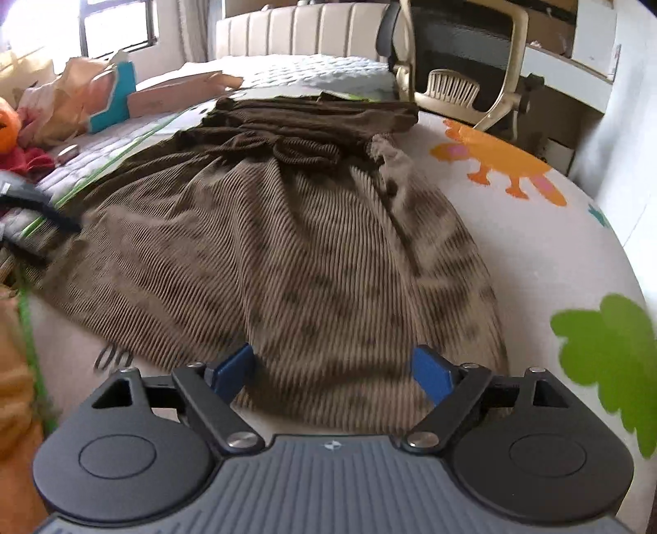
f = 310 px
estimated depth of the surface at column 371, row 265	19.5 centimeters
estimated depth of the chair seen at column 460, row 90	87.0 centimeters
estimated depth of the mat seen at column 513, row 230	24.9 centimeters
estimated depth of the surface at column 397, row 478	4.6 centimeters
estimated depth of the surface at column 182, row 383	7.8 centimeters
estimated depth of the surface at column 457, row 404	7.0 centimeters
